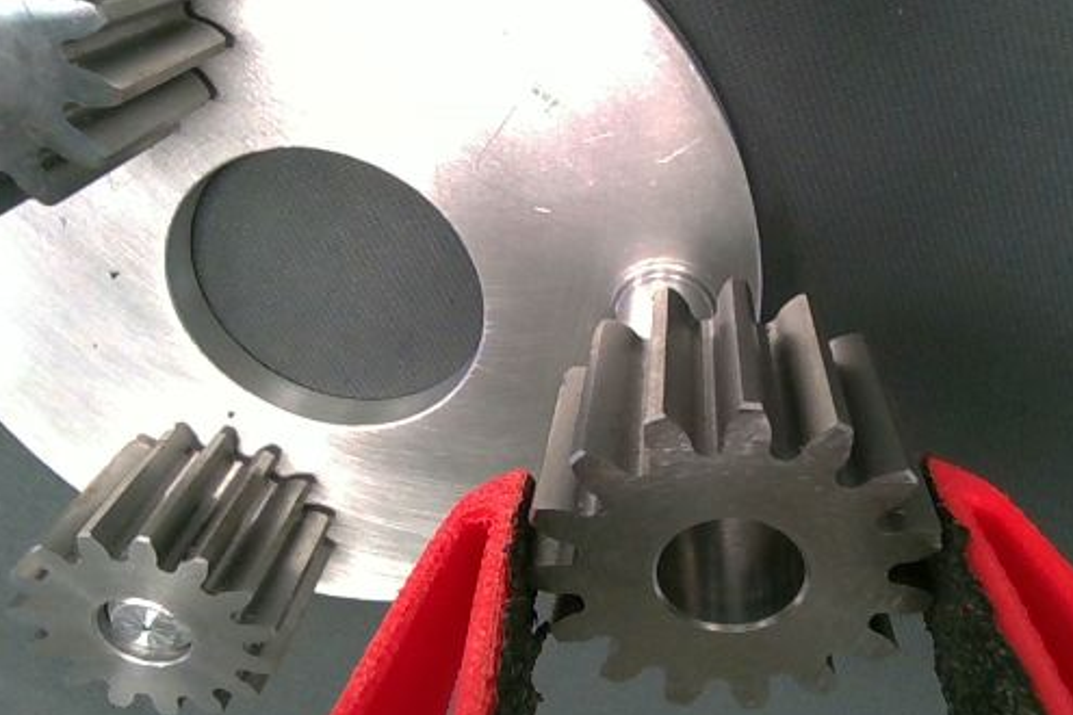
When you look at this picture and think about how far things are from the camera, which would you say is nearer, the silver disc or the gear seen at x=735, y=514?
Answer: gear
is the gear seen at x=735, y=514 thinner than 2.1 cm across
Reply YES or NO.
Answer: NO.
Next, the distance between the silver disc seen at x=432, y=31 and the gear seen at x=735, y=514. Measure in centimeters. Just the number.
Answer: 7.4
